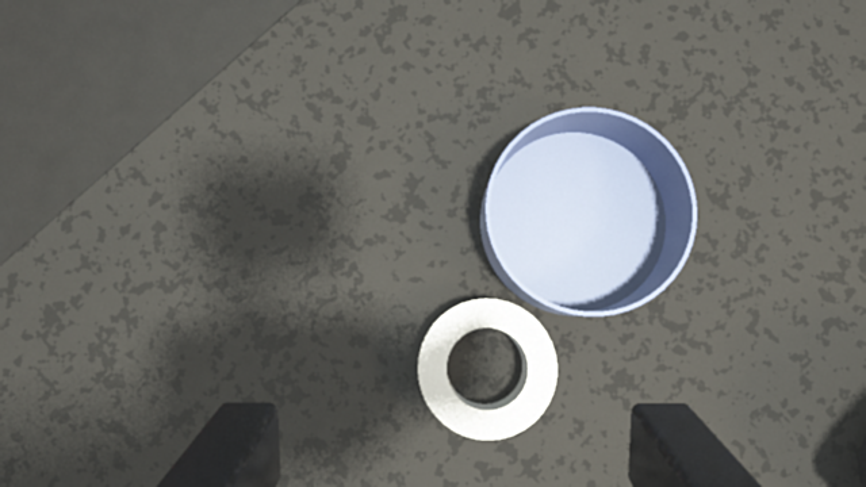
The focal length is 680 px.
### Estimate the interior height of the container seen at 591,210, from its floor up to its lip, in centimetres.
3

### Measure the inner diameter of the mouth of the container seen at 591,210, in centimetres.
8

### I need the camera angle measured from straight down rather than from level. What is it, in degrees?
6

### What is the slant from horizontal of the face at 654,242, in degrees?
0

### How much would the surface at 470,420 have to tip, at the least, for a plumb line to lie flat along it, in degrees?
90

